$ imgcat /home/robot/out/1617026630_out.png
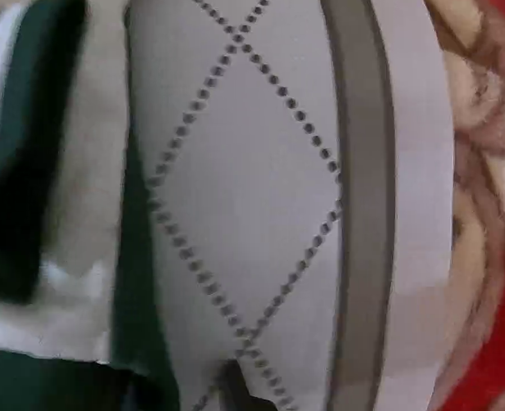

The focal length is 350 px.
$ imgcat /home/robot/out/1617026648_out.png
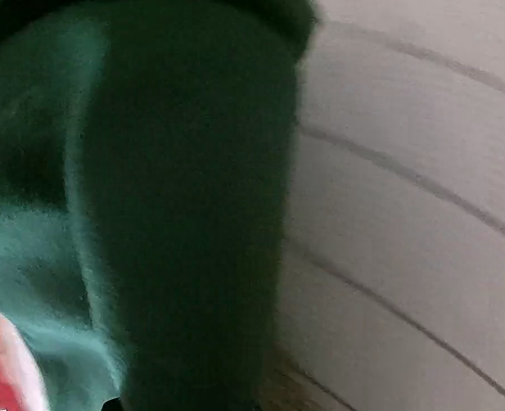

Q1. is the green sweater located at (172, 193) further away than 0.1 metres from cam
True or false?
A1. False

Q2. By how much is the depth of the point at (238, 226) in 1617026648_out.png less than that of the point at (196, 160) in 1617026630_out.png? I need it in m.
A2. 0.043 metres

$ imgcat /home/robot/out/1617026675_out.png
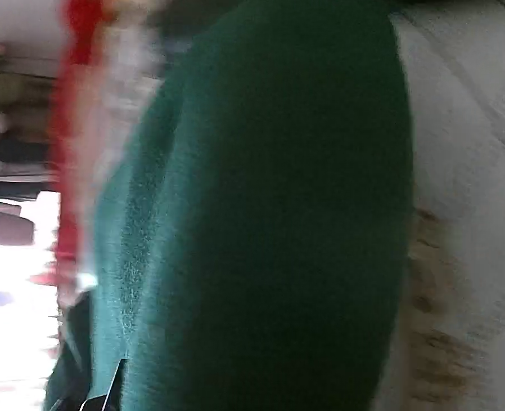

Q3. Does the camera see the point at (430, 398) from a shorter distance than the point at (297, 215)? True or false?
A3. False

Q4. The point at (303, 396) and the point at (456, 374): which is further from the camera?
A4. The point at (456, 374)

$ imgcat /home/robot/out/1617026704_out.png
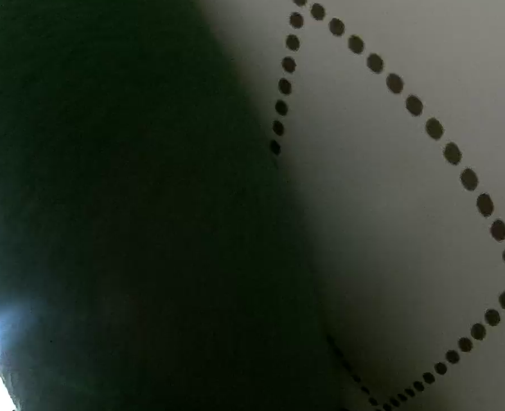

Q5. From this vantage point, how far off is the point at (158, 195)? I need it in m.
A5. 0.057 metres

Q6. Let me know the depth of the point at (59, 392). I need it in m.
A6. 0.046 metres

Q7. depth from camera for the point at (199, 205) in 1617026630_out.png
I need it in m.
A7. 0.105 metres

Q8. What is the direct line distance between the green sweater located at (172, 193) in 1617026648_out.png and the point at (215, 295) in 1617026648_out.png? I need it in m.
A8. 0.020 metres

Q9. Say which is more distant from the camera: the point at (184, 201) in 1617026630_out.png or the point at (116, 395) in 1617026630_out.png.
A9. The point at (184, 201) in 1617026630_out.png

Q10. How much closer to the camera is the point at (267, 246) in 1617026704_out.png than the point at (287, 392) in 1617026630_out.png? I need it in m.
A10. 0.047 metres

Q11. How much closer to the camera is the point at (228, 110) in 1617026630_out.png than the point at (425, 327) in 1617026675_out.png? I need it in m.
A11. 0.034 metres

